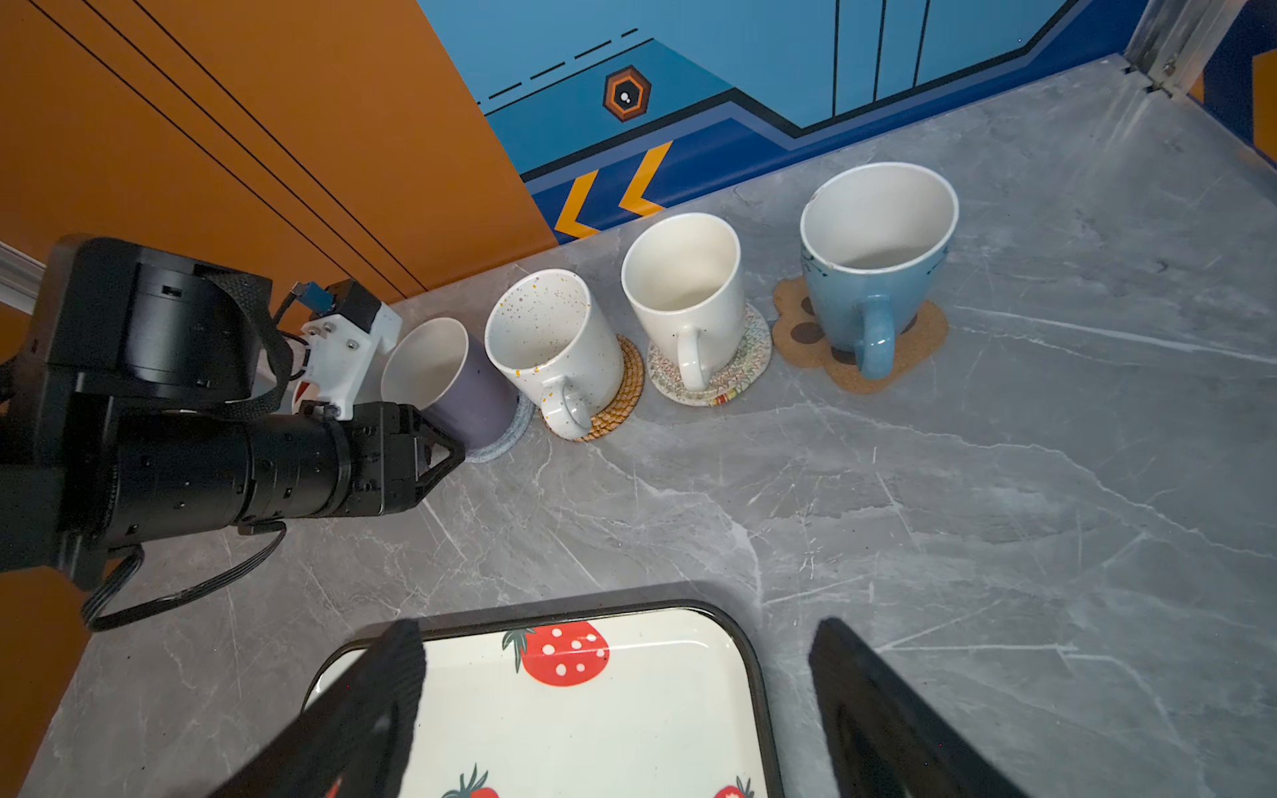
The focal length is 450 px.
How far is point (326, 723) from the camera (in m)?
0.067
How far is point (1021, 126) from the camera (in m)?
0.386
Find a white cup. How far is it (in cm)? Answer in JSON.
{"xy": [680, 270], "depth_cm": 34.7}
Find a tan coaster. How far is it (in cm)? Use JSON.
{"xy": [614, 413], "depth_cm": 39.0}
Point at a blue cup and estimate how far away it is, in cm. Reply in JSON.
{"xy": [880, 217], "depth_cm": 29.5}
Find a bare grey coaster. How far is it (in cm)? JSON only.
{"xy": [494, 450], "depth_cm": 41.5}
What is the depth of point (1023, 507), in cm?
26.7
